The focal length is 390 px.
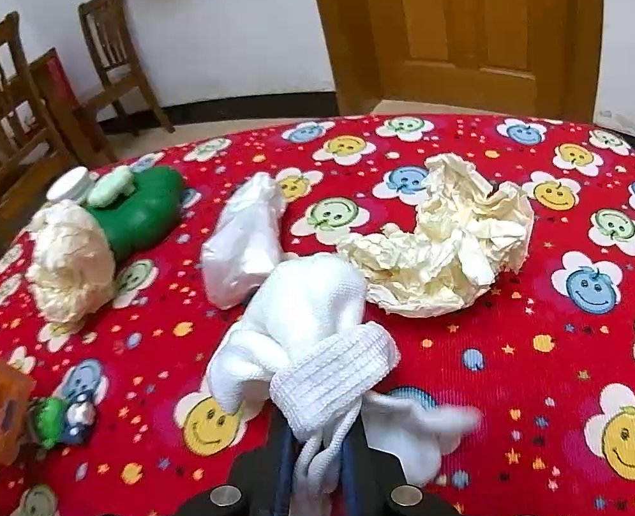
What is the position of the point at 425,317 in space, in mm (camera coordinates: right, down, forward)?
(40, 21, 141)

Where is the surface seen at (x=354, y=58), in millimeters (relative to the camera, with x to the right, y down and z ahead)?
(141, -795, 1418)

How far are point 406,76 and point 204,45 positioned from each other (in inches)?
35.02

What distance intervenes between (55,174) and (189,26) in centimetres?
89.9

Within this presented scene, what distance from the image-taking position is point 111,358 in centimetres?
17.8

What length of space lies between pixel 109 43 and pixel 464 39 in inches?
65.20

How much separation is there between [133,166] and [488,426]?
0.354 meters

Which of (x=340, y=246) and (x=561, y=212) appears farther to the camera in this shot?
(x=561, y=212)

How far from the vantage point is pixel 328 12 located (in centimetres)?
125.3

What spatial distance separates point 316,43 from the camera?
1379 mm

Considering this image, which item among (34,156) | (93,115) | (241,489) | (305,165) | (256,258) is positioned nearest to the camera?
(241,489)

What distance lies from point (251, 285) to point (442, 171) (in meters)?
0.094

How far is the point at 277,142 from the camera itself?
0.959ft

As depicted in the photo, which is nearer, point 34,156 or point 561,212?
point 561,212

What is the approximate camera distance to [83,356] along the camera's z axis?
18.3 centimetres

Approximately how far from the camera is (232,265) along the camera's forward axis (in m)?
0.168

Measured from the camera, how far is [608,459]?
0.309 ft

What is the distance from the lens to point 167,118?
189.3 cm

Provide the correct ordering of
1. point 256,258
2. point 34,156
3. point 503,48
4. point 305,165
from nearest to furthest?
point 256,258
point 305,165
point 34,156
point 503,48

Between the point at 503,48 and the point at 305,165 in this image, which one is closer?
the point at 305,165

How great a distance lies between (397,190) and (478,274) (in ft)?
0.343

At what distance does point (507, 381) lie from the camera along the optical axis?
0.127m

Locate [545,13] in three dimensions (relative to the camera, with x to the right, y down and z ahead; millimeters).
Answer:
(788, -910, 1035)
